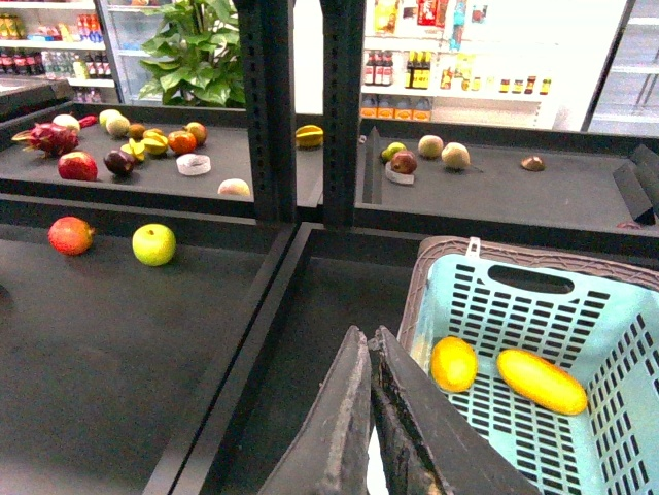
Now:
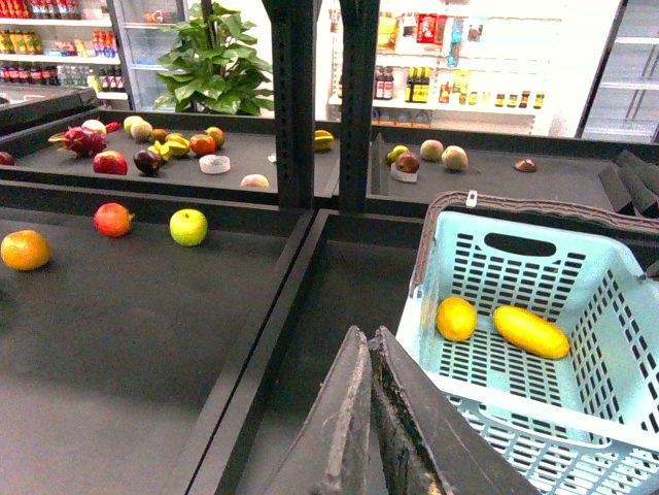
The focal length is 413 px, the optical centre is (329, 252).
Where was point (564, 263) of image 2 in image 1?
[584, 302]
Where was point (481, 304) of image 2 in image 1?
[483, 344]
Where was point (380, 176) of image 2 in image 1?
[373, 179]
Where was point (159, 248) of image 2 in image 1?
[120, 268]
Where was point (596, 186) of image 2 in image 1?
[611, 187]
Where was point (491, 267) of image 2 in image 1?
[496, 304]
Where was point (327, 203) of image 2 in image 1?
[312, 215]
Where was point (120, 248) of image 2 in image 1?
[77, 268]
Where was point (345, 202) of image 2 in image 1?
[331, 214]
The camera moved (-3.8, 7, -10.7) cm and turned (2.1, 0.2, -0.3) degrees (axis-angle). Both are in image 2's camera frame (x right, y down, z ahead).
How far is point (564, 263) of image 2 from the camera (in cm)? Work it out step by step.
In image 1: (584, 302)
Lens distortion: small
Without the rotation = (584, 302) rotated by (-2.1, -0.2, 0.3) degrees = (583, 319)
Shift in y = 319 - 263 = 56 px
Pixels from centre = 319 - 252 = 67 px
Depth = (focal length * move down - pixels from centre * move ahead) / shift = (413 * 7 - 67 * (-10.7)) / 56 = (2891 - (-716.9)) / 56 = 3607.9 / 56 = 64.4 cm
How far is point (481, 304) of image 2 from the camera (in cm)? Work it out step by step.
In image 1: (483, 344)
Lens distortion: small
Without the rotation = (483, 344) rotated by (-2.1, -0.2, 0.3) degrees = (482, 361)
Shift in y = 361 - 304 = 57 px
Pixels from centre = 361 - 252 = 109 px
Depth = (focal length * move down - pixels from centre * move ahead) / shift = (413 * 7 - 109 * (-10.7)) / 57 = (2891 - (-1166.3)) / 57 = 4057.3 / 57 = 71.2 cm
